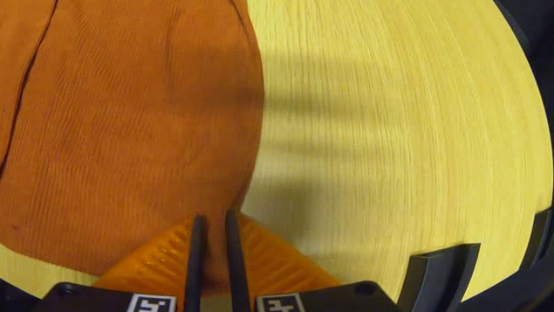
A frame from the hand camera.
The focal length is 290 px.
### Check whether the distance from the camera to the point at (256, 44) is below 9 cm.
No

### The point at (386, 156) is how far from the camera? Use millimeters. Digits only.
180

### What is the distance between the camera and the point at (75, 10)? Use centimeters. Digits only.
16.4

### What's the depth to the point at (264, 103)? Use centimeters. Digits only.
17.7

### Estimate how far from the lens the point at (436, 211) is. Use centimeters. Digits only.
17.7

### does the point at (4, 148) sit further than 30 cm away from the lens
No

